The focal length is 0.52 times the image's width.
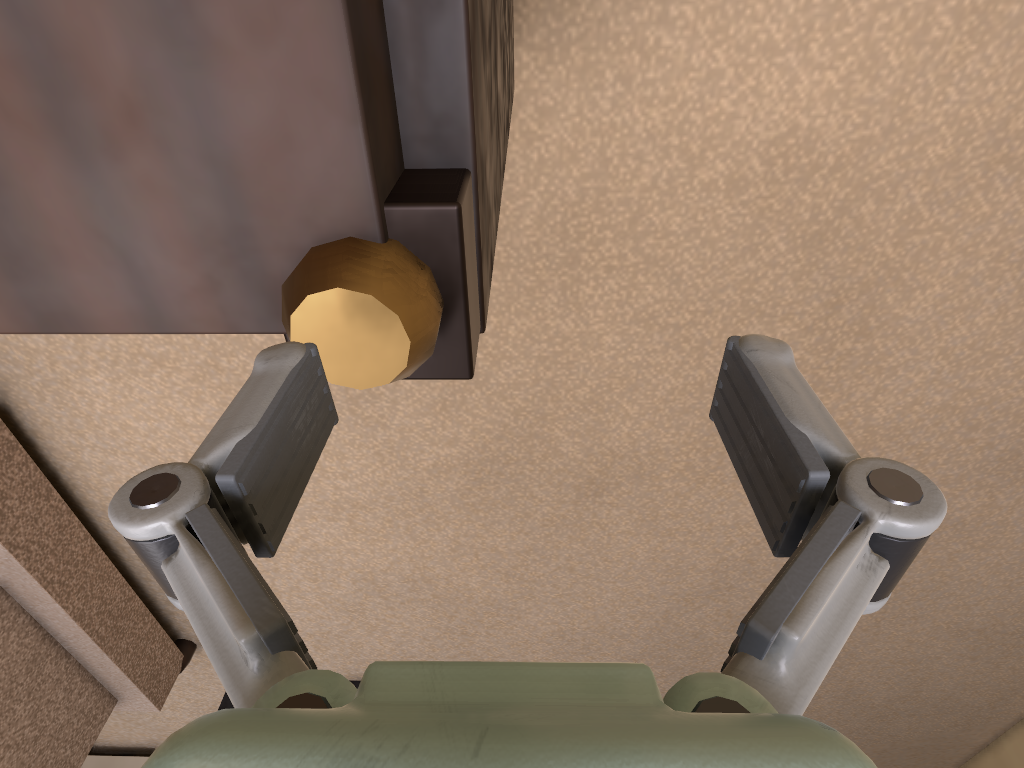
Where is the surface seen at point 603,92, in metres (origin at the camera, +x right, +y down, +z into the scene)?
(0.141, -0.449, 0.841)

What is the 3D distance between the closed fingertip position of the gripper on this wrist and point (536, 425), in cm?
112.9

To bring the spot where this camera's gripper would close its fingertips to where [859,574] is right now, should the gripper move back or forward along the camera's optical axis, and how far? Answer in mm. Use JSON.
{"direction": "back", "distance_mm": 53}

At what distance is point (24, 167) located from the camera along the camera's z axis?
152mm

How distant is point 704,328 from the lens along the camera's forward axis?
1.092 metres

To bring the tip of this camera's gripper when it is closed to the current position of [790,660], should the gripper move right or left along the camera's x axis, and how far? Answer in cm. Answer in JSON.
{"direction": "right", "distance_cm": 3.5}

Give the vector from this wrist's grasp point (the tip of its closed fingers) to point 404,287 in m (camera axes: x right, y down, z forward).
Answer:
(-0.033, -0.027, 0.023)

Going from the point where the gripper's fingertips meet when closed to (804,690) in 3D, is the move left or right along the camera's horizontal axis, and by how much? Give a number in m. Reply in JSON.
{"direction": "right", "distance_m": 0.036}

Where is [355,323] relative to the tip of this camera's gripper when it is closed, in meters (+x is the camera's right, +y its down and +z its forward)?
(-0.047, -0.016, 0.022)

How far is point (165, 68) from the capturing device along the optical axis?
0.137 metres

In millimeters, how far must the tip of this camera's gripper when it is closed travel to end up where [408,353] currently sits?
44

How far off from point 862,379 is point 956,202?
1.238ft

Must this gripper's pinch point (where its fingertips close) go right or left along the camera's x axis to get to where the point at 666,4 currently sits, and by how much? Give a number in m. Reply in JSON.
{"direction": "right", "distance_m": 0.216}

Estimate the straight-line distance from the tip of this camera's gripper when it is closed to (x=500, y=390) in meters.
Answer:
1.065

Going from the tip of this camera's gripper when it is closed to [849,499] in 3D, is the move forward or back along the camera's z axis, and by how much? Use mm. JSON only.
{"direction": "back", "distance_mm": 49}

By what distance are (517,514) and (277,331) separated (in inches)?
52.19

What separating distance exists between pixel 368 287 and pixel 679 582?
1.685 meters

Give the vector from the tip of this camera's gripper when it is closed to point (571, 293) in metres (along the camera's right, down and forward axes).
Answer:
(0.113, -0.173, 0.916)

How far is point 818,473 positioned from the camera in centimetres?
9.2

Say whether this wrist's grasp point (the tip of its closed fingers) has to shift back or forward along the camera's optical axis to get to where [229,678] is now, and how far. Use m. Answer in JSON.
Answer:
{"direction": "back", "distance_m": 0.061}
